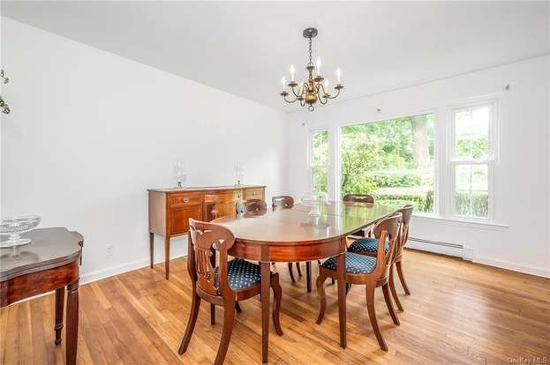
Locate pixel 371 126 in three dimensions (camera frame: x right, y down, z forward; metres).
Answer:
(1.73, -1.01, 4.29)

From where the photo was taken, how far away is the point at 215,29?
7.45 ft

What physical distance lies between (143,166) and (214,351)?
7.64 feet

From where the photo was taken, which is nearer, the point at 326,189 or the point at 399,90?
the point at 399,90

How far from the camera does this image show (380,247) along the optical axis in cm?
162

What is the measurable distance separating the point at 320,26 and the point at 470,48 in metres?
1.77

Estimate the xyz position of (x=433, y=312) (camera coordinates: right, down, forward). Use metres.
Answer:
(1.37, 1.12, 2.05)

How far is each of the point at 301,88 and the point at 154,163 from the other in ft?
6.93

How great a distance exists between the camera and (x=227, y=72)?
324cm

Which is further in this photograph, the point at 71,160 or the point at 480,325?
the point at 71,160

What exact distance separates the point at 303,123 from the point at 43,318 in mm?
4668

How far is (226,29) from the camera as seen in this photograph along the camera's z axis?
7.45 feet

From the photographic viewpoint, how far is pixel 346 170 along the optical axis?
4.64 metres

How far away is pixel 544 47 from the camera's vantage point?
2.60 meters

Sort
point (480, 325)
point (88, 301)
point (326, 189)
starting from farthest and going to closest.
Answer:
1. point (326, 189)
2. point (88, 301)
3. point (480, 325)

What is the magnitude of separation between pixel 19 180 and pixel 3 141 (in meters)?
0.36

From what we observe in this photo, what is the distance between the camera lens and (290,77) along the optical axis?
11.0ft

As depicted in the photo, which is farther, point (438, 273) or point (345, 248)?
point (438, 273)

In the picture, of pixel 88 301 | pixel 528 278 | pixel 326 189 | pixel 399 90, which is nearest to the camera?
pixel 88 301

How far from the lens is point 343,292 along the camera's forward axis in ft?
5.36

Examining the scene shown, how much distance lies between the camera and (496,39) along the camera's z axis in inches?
95.8

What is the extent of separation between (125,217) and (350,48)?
3254 mm

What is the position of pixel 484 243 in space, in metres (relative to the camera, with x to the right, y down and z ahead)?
(2.77, 0.81, 3.16)
